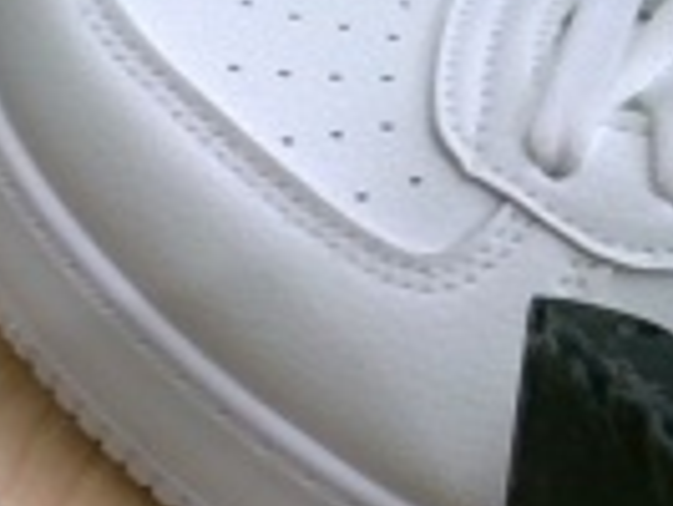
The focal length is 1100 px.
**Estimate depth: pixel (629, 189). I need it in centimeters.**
Looks like 15.0 centimeters.

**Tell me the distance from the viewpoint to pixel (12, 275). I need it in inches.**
The camera is 6.4 inches from pixel (12, 275).

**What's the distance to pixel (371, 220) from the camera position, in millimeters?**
About 150 millimeters.

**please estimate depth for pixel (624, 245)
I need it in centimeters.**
Approximately 14.4 centimeters.

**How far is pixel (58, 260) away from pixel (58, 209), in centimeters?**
Roughly 0.7 centimeters in a straight line.

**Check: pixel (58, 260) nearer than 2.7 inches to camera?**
No

